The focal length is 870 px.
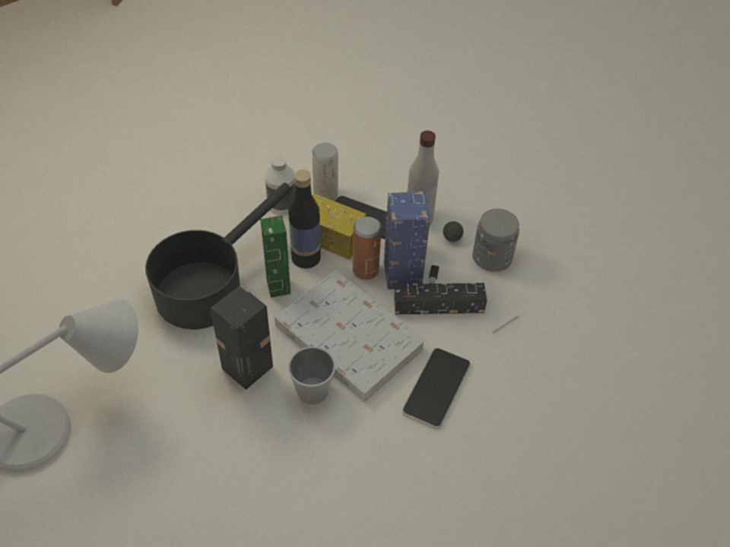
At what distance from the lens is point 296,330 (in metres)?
1.60

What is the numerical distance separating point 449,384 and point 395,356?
107 millimetres

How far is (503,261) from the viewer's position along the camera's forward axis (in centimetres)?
171.3

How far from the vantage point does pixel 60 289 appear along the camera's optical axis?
5.537 feet

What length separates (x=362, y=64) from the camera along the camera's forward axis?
2.15 meters

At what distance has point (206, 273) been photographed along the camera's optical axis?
171.6 cm

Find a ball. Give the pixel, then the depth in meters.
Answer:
[453,231], 1.757 meters

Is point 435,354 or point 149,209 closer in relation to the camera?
point 435,354

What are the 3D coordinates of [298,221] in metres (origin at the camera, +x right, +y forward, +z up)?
(-0.124, 1.629, 0.097)

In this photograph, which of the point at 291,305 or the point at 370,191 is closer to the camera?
the point at 291,305

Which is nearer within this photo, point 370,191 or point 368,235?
point 368,235

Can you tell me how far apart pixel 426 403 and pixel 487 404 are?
0.11m

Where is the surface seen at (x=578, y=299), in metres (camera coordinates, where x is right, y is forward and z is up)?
(0.417, 1.702, -0.051)

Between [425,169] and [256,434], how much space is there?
1.963ft

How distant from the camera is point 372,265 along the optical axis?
1.69 meters

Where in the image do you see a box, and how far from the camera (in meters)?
(242, 336), 1.439 meters

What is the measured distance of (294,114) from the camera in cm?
202.6

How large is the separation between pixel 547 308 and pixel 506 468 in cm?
35.9

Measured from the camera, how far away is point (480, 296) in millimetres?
1648
